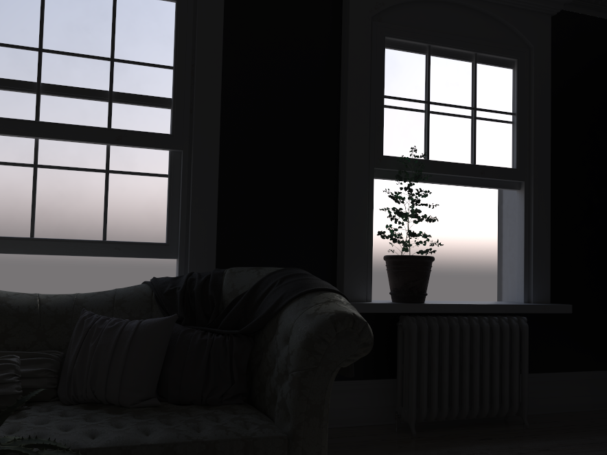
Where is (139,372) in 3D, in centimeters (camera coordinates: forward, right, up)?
(289, -79, -70)

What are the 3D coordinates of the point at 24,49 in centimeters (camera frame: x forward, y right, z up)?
(376, -172, 110)

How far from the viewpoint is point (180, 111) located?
13.3ft

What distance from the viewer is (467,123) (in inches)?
191

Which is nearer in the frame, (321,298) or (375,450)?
(321,298)

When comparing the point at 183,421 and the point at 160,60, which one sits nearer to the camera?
the point at 183,421

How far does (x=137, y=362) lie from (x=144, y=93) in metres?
1.90

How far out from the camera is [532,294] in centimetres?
491

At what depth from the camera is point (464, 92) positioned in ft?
16.0

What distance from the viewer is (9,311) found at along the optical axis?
313 centimetres

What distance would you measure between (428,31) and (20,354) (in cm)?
365

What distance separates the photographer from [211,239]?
4036 millimetres

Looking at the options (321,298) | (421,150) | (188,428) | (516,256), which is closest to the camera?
(188,428)

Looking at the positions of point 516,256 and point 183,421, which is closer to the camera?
point 183,421

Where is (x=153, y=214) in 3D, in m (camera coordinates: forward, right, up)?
(4.02, -0.99, 0.09)

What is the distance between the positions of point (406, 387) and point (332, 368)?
1855 mm

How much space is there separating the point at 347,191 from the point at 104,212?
1.68 metres

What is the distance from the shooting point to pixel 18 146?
12.4 ft

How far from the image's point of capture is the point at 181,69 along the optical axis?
160 inches

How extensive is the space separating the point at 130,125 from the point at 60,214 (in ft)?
2.37

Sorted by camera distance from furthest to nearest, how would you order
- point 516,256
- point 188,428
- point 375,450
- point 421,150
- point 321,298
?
point 516,256 > point 421,150 > point 375,450 > point 321,298 > point 188,428

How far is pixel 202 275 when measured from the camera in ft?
11.5

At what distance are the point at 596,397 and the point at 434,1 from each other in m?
3.58
